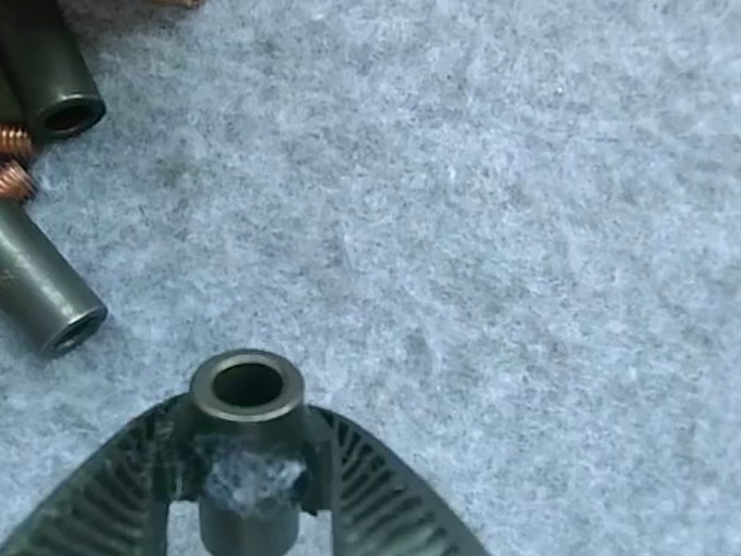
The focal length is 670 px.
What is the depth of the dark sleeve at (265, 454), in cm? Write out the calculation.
Real size ≈ 2.4 cm
Opposite edges: (186, 471), (329, 441)
Size in pixels = √((329 - 186)² + (471 - 441)²) = 146 px
Distance = focal length · real size / size in pixels = 670 · 2.4 / 146 = 11.0 cm
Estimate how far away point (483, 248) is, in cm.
15.8
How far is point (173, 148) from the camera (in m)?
0.164
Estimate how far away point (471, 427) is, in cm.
15.3
